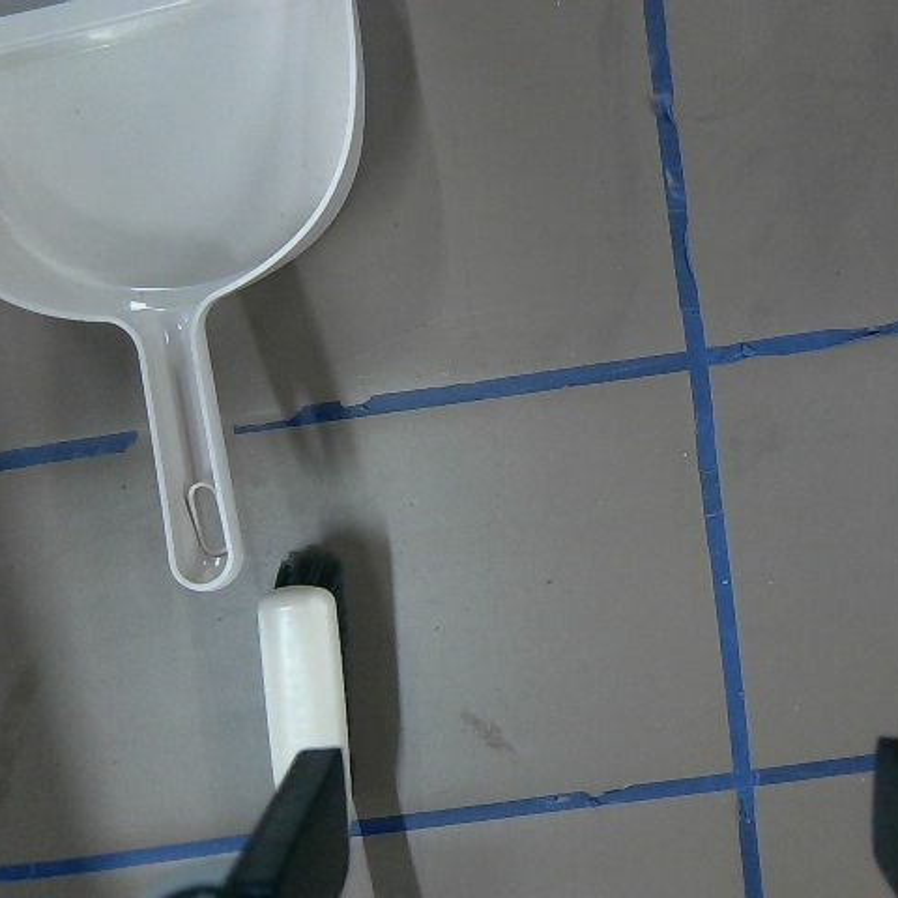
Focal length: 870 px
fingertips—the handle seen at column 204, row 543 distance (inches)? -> 11.3
